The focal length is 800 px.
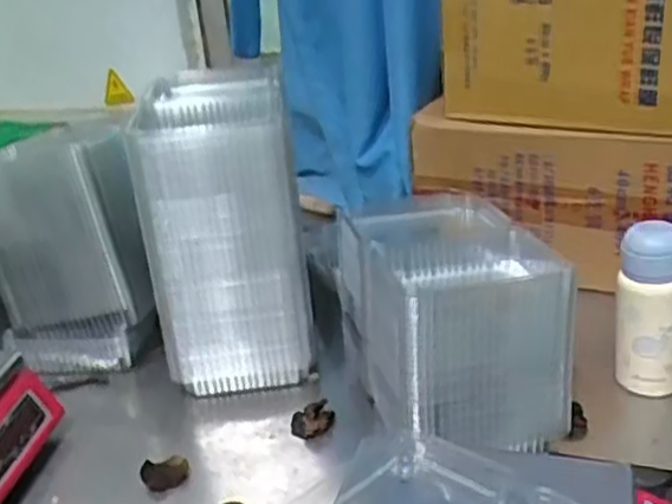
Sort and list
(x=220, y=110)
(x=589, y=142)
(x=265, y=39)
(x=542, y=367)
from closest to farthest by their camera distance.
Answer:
(x=542, y=367) → (x=220, y=110) → (x=589, y=142) → (x=265, y=39)

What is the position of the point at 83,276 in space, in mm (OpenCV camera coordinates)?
(-320, 31, 1022)

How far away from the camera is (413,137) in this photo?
125.3 centimetres

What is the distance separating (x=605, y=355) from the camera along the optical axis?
3.967 ft

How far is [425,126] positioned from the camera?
1.192 m

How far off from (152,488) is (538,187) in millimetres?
649

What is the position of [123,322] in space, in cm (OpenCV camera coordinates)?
(-27.4, 9.1, 104.1)

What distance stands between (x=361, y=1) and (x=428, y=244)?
2.090ft

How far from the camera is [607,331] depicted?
1.186 metres

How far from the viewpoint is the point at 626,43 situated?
3.136ft

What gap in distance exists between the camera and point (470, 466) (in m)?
0.609

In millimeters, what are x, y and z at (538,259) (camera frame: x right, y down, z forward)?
(208, 8, 819)

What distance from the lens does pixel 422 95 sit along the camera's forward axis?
129.3 centimetres

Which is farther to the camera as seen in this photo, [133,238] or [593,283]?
[593,283]

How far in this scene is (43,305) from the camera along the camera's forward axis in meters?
1.042

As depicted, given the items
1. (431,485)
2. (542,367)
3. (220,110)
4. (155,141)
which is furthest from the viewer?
(220,110)

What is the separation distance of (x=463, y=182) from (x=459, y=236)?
26.2 cm

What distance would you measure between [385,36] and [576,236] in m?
0.454

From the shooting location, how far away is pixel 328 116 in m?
1.556

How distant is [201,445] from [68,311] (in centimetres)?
28.1

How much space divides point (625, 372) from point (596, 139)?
1.067 ft

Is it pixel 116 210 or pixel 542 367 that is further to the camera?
pixel 116 210

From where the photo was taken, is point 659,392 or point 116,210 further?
point 116,210
